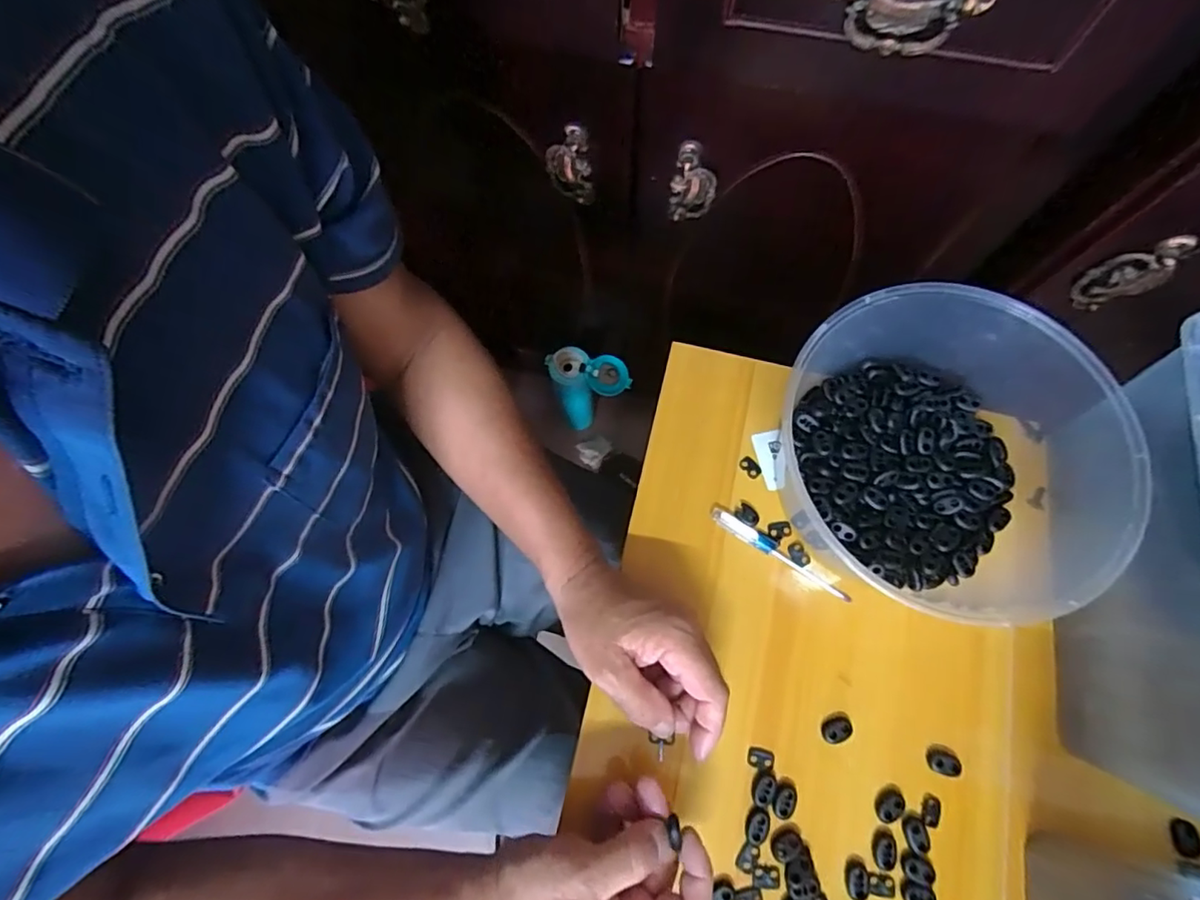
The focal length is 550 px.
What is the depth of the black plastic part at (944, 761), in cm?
38.2
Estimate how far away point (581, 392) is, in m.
0.848
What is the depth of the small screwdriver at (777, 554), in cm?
42.6
